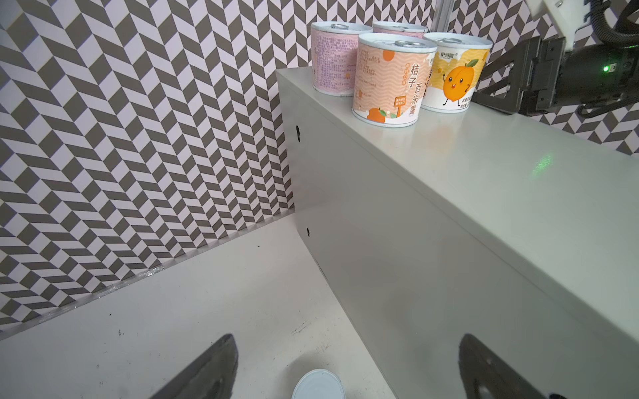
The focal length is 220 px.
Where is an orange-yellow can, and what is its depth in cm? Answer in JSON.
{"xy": [393, 57], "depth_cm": 19.2}
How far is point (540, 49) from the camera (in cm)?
23.6
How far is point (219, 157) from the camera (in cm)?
48.1
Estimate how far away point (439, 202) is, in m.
0.160
